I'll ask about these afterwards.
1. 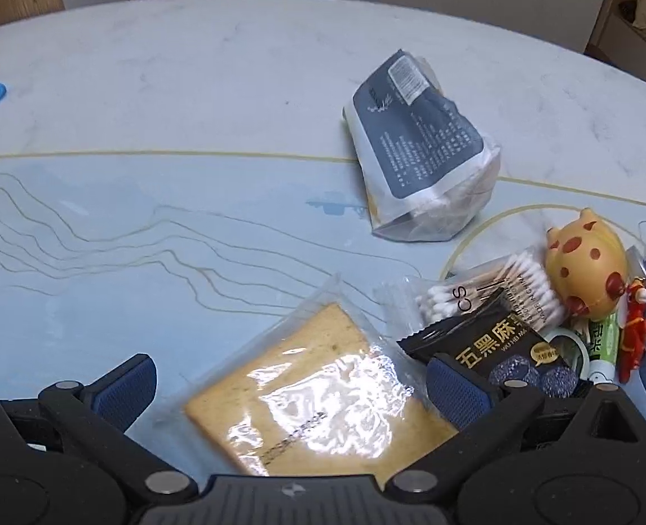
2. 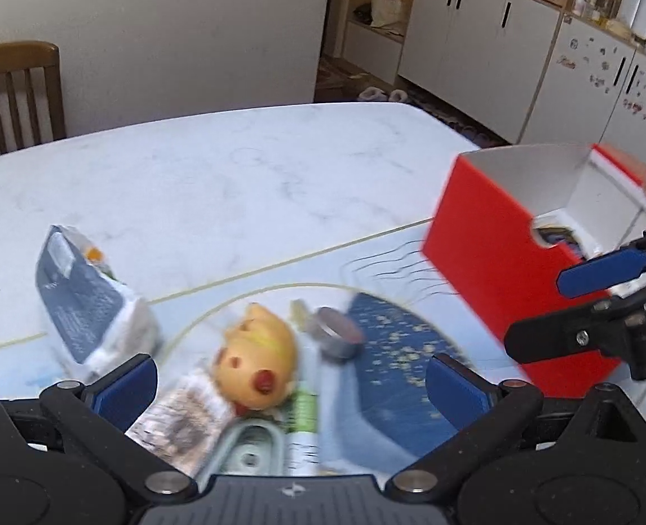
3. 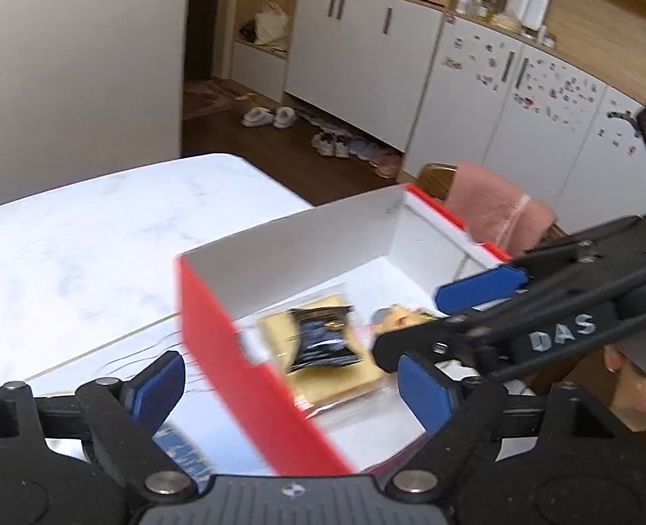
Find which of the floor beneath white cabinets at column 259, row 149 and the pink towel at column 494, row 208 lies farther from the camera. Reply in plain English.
For the floor beneath white cabinets at column 259, row 149 versus the pink towel at column 494, row 208, the deeper object is the floor beneath white cabinets.
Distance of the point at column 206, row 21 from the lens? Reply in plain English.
Relative to the camera, the point at column 206, row 21 sits at a depth of 267.2 cm.
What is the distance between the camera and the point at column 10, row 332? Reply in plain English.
The distance between the lens and the point at column 10, row 332 is 33.0 cm.
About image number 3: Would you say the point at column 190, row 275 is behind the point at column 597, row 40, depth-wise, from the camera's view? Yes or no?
No.
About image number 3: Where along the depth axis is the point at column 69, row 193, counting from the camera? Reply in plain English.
The distance between the camera and the point at column 69, row 193 comes out to 50.5 cm.
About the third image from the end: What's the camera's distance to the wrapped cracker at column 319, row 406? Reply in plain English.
The camera sees the wrapped cracker at column 319, row 406 at a depth of 15.2 cm.
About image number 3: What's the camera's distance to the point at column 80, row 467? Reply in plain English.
The camera sees the point at column 80, row 467 at a depth of 5.6 cm.
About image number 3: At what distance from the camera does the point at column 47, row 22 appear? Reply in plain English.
The distance between the lens and the point at column 47, row 22 is 80.9 cm.
